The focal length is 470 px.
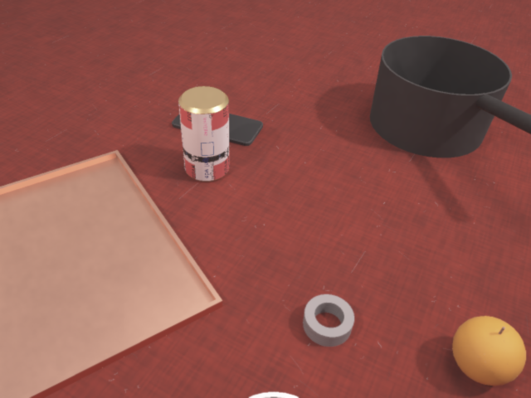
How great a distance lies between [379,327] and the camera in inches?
20.56

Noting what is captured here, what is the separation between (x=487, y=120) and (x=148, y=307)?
56.8 cm

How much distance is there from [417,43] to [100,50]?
62.5 centimetres

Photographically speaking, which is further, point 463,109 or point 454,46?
point 454,46

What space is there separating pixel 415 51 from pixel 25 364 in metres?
0.752

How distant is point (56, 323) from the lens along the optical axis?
50.5 cm

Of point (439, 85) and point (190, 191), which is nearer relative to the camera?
point (190, 191)

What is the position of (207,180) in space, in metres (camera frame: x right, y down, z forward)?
(-0.084, -0.027, 0.682)

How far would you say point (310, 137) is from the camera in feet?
2.568

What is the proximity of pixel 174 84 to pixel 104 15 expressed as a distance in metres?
0.370

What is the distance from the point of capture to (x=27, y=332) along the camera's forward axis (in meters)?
0.495

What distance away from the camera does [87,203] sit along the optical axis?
25.23 inches

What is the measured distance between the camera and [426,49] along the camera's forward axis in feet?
2.741

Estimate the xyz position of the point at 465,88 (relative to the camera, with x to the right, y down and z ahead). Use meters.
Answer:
(0.356, -0.197, 0.845)

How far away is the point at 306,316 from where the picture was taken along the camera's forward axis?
50.6cm

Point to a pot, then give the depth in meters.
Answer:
(436, 112), 0.702 meters

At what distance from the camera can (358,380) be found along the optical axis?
0.476 m

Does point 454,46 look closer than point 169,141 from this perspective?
No
